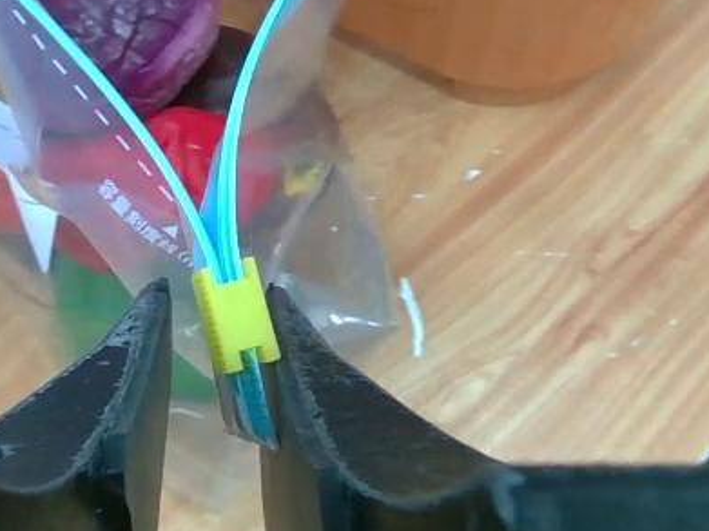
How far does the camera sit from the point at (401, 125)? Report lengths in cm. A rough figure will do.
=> 36cm
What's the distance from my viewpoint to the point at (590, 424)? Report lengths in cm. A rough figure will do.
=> 32cm
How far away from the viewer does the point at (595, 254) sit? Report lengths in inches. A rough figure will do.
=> 14in
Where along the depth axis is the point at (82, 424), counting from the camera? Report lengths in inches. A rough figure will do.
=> 3in
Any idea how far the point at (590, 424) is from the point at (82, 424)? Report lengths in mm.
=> 266mm
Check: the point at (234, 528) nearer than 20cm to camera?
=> no
